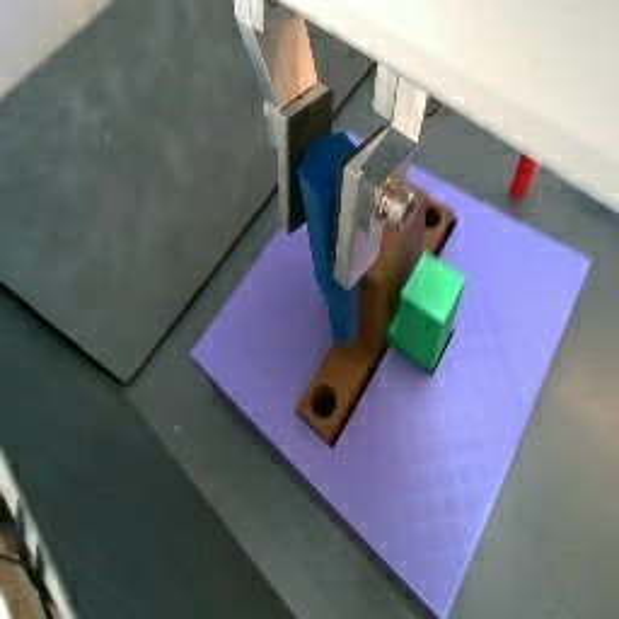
Let me know the depth of the surface at <436, 262>. Give it in cm. Round it. Say it as you would aloud.
=> Twenty-five centimetres
Next: the surface at <18, 368> or the surface at <141, 218>, which is closer to the camera?
=> The surface at <18, 368>
Compared with the surface at <269, 238>, is the surface at <42, 175> farther from the camera?
=> No
Tell me the distance between the surface at <199, 32> and the surface at <540, 371>. Give it in cm. Round it. Say it as you would aloud.
=> Forty centimetres
Depth estimate for the surface at <199, 32>, please. Give it in cm. Round it. Say it as you would aloud.
=> Forty centimetres
What is the distance between the camera and the surface at <540, 371>? Give it in cm. Round it. Say it as you would aloud.
=> Twenty-six centimetres
Quick check: how far is the surface at <18, 368> from the surface at <141, 218>? Give it in cm. Round it. Say it as you would aloud.
=> Fifteen centimetres
How far is the surface at <436, 262> away from the surface at <269, 238>? Give it in cm. Round it. Say it as you would aloud.
=> Twenty-two centimetres
